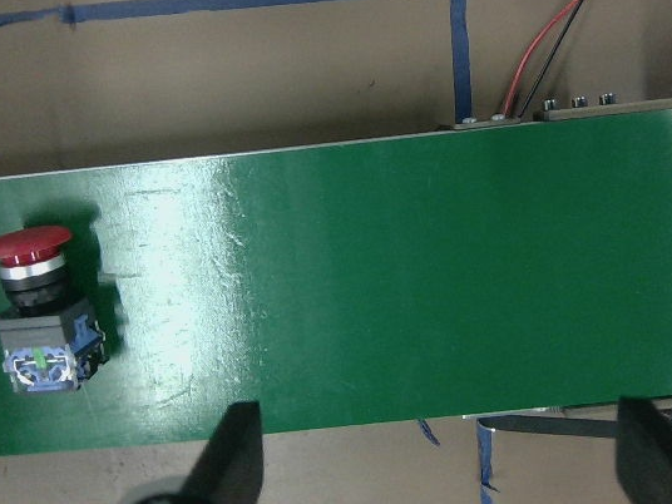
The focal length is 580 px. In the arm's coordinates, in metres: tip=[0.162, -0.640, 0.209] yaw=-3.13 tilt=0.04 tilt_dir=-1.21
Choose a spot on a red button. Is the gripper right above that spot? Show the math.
Red button: at (23, 247)
Spot straight below the gripper: (420, 294)
Gap right in the image: about -0.191 m
Gap up in the image: about 0.032 m
Image right, in the arm's axes = (cos(yaw), sin(yaw)) = (cos(-3.13), sin(-3.13)) = (-1.000, -0.012)
Image up, in the arm's axes = (-sin(yaw), cos(yaw)) = (0.012, -1.000)
Move = gap right * image right + gap up * image up = -0.191 * (-1.000, -0.012) + 0.032 * (0.012, -1.000) = (0.191, -0.030) m
Goal = tip + move = (0.162, -0.640) + (0.191, -0.030) = (0.353, -0.670) m
Distance to move = sqrt(0.191^2 + (-0.030)^2) = 0.193 m
Lined up (within 0.02 m)? 0.193 >= 0.02, so no
